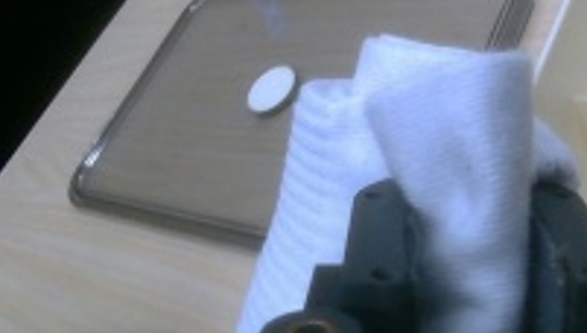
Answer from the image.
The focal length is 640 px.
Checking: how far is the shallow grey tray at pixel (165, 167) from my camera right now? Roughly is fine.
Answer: ~425 mm
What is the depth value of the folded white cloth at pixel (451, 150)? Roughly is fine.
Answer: ~87 mm
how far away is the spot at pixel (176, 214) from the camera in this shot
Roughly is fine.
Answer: ~389 mm
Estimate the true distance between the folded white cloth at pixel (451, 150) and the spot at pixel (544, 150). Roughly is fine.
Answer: ~20 mm
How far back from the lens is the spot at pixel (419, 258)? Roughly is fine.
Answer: ~88 mm
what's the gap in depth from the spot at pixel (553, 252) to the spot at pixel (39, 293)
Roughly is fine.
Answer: ~349 mm
